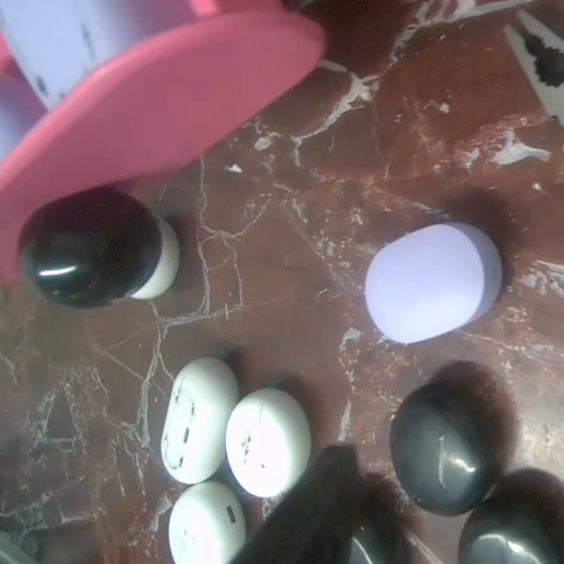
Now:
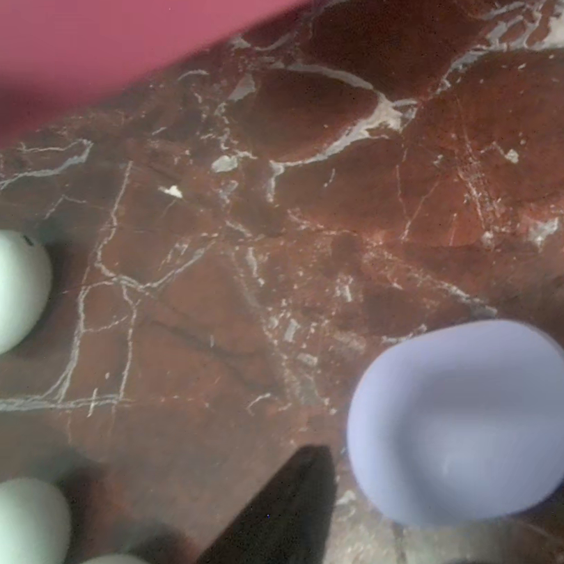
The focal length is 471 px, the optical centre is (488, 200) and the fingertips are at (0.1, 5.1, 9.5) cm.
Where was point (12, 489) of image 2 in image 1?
[198, 364]
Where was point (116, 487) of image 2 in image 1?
[254, 355]
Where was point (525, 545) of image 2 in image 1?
[481, 347]
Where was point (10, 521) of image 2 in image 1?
[203, 379]
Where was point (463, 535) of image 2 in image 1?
[446, 347]
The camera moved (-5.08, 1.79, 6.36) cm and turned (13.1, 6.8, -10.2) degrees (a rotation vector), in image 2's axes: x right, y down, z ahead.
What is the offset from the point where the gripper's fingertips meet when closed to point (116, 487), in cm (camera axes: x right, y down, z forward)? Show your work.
Match in image 1: (254, 355)
Lens distortion: small
Without the rotation = (254, 355) rotated by (-13.1, -6.8, 10.2) degrees = (110, 444)
Shift in y = 444 − 487 = -43 px
Pixels from centre = 444 − 200 = 244 px
Depth = (focal length × move down − pixels from centre × move ahead) / shift = (471 × 1.79 − 244 × 6.36) / (-43) = (843.09 − 1551.84) / (-43) = -708.75 / (-43) = 16.5 cm
Right of the camera ≈ -13.1 cm
Down from the camera ≈ 9.4 cm
From the fingertips = (right, down, depth) − fingertips = (-13.1, 9.4, 16.5) − (0.1, 5.1, 9.5) = (-13.2, 4.3, 7.0) cm
Would closing now pinch that exact spot? no
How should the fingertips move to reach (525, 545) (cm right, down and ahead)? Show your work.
Match in image 1: (481, 347)
Lens distortion: small
Without the rotation = (481, 347) rotated by (-13.1, -6.8, 10.2) degrees = (381, 470)
Shift in x = 381 − 525 = -144 px
Pixels from centre = 381 − 488 = -107 px
Depth = (focal length × move right − pixels from centre × move ahead) / shift = (471 × (-5.08) − (-107) × 6.36) / (-144) = (-2392.68 − (-680.52)) / (-144) = -1712.16 / (-144) = 11.9 cm
Right of the camera ≈ 0.9 cm
Down from the camera ≈ 8.1 cm
From the fingertips = (right, down, depth) − fingertips = (0.9, 8.1, 11.9) − (0.1, 5.1, 9.5) = (0.8, 3.0, 2.4) cm
Would closing now pinch that exact spot? no
